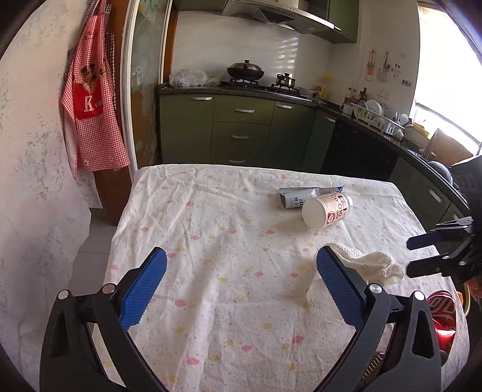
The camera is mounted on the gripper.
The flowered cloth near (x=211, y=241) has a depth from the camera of 9 in.
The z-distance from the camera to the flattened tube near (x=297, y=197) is 11 in.
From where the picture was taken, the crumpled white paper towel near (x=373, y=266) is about 7 in away.
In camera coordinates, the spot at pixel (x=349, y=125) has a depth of 41 in.
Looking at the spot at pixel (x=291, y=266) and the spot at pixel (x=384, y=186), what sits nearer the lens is the spot at pixel (x=291, y=266).
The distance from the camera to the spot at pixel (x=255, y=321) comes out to 6 in.
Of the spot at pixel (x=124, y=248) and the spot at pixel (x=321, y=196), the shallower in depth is the spot at pixel (x=124, y=248).
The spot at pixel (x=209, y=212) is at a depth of 10 in.
